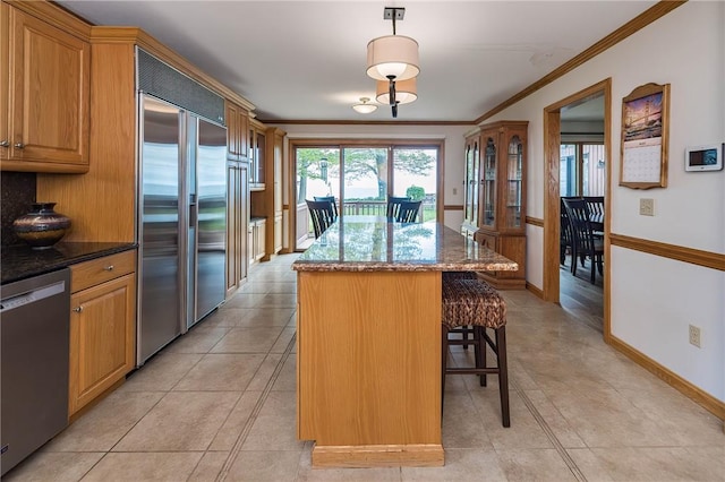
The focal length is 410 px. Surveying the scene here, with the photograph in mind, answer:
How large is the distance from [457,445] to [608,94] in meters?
2.86

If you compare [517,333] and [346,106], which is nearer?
[517,333]

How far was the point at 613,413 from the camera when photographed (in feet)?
7.15

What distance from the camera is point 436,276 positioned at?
5.68 ft

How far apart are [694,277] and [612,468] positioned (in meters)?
1.31

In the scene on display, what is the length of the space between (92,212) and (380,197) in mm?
5467

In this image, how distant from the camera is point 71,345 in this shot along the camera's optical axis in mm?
1980

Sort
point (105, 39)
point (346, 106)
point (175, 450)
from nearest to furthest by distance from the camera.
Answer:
1. point (175, 450)
2. point (105, 39)
3. point (346, 106)

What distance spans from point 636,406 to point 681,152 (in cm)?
151

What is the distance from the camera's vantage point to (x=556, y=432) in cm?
201

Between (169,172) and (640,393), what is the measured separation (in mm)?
3321

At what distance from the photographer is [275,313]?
3973mm

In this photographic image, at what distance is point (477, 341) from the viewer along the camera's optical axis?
2.37m

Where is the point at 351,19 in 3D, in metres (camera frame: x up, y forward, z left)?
(1.57, 2.92, 0.08)

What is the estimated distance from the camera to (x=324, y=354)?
5.71ft

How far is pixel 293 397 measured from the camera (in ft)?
7.75

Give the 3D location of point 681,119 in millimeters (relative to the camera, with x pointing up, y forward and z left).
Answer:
(727, 2453, -1905)

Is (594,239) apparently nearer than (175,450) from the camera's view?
No

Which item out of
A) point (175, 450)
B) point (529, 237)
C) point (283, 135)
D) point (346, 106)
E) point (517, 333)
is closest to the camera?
point (175, 450)

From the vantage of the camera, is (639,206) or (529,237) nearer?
(639,206)

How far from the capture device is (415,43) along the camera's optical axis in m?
2.54

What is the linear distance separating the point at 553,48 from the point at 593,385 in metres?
2.68

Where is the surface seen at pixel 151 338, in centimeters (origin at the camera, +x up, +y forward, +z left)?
(-65, 274, 141)
